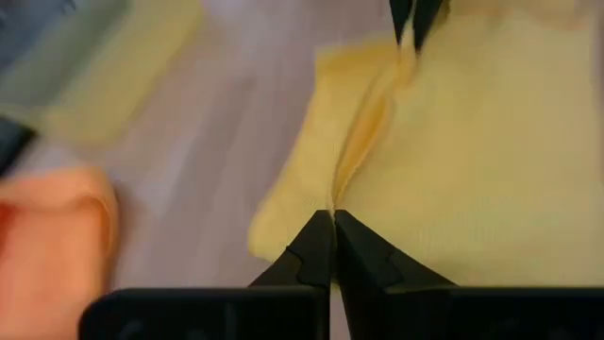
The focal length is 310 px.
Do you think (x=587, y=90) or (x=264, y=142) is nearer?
(x=587, y=90)

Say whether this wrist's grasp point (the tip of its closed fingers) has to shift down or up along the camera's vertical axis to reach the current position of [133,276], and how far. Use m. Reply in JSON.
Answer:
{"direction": "down", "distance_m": 0.060}

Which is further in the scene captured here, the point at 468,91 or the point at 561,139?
the point at 468,91

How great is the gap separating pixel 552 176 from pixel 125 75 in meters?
0.40

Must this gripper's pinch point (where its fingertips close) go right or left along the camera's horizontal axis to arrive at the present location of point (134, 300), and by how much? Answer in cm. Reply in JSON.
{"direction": "left", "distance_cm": 3.0}

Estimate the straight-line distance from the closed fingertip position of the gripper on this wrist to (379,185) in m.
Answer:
0.08

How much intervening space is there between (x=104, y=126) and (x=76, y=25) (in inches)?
8.91

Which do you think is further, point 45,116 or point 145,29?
point 145,29

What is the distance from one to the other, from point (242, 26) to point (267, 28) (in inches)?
1.73

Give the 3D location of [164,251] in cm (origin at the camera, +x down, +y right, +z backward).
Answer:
(6.0, -10.8, -23.4)

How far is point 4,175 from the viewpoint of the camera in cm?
40.1

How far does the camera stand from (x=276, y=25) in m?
0.34

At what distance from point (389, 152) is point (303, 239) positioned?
0.12 m

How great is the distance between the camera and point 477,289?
1.42 inches

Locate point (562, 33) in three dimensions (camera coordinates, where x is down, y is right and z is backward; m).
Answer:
(-0.090, 0.166, -0.195)

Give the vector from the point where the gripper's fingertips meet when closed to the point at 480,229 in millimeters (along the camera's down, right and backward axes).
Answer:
(9, 79, -44)

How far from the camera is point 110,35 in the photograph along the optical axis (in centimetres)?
48.0

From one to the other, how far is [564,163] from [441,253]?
0.270 feet

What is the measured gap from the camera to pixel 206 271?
0.694ft

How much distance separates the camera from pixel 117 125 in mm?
352

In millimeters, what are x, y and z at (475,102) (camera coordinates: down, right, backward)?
(-44, 106, -188)

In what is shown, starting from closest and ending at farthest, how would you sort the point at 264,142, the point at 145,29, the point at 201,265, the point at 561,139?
the point at 561,139 < the point at 201,265 < the point at 264,142 < the point at 145,29

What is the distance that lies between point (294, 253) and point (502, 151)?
0.15 meters

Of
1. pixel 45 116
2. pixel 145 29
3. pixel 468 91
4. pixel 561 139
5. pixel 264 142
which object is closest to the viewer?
pixel 561 139

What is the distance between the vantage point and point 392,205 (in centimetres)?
17.1

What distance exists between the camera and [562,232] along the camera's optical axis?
14.4 centimetres

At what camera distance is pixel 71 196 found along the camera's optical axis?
260 mm
